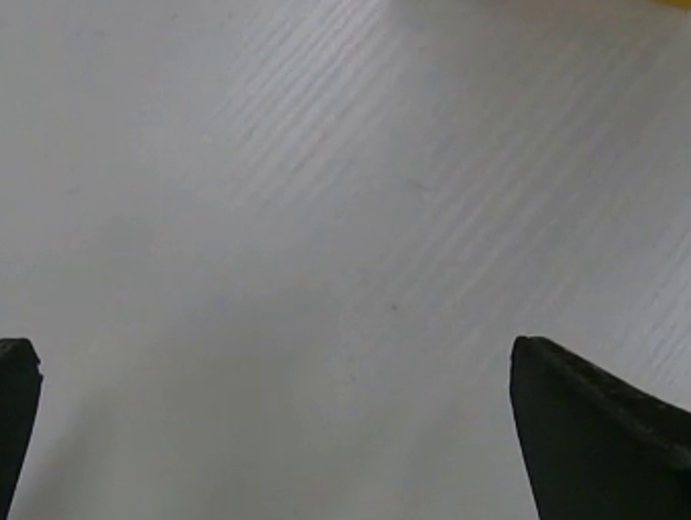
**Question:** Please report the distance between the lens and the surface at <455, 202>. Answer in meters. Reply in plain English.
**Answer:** The camera sees the surface at <455, 202> at a depth of 0.222 meters.

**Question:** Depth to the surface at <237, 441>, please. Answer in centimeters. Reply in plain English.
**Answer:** From the lens, the surface at <237, 441> is about 21.5 centimeters away.

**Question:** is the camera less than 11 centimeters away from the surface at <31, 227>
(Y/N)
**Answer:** N.

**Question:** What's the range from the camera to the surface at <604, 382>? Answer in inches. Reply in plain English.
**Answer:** Relative to the camera, the surface at <604, 382> sits at a depth of 4.6 inches.

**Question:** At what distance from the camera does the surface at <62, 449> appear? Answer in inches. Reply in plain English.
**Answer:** The z-distance from the camera to the surface at <62, 449> is 8.4 inches.

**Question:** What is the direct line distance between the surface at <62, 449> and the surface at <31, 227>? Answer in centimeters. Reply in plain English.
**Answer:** The distance of the surface at <62, 449> from the surface at <31, 227> is about 6.1 centimeters.

